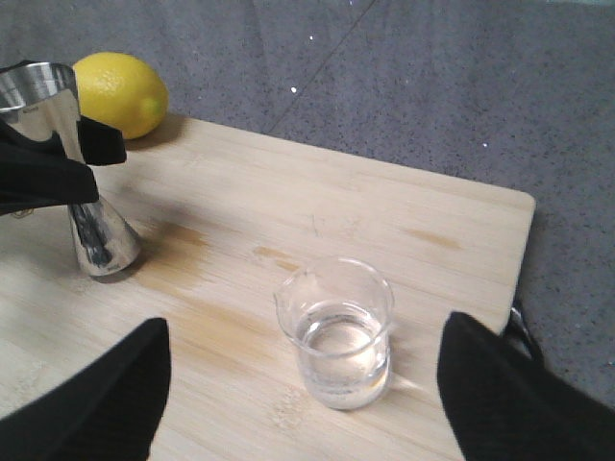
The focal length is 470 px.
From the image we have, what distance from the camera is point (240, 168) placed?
0.355 metres

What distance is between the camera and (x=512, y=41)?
0.467m

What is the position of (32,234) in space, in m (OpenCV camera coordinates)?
(-0.192, 0.010, 0.327)

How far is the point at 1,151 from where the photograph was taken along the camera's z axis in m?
0.223

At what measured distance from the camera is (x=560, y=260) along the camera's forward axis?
28.7cm

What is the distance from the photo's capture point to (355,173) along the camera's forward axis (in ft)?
1.103

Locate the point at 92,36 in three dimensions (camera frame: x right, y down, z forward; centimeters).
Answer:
(-26.6, -22.5, 57.9)

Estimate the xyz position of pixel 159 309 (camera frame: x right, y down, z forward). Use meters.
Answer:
(-0.089, 0.052, 0.276)

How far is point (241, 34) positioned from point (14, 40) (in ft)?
0.980

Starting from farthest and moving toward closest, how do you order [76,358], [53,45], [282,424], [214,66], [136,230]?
[53,45]
[214,66]
[136,230]
[76,358]
[282,424]

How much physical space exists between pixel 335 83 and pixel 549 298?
10.89 inches

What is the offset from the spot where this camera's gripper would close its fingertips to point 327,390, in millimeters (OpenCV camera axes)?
(7, 47, 103)

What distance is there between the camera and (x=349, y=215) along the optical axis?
309 mm

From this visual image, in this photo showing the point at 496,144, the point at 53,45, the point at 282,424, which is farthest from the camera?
the point at 53,45

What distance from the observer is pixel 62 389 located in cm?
8.1

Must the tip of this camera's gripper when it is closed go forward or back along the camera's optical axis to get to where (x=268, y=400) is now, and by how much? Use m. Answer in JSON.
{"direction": "forward", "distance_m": 0.114}

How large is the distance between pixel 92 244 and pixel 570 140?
0.343 metres

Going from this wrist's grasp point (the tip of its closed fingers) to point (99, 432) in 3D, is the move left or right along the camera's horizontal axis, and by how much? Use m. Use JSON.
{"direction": "left", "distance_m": 0.035}

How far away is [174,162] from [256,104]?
4.47 inches

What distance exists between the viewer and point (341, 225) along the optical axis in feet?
0.999

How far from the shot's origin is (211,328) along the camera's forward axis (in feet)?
0.862

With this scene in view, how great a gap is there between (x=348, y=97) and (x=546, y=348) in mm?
272

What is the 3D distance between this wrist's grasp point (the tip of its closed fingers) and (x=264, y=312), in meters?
0.153

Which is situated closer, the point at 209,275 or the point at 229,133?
the point at 209,275

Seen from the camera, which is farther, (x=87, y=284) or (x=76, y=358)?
(x=87, y=284)

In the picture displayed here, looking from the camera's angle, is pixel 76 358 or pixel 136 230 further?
pixel 136 230
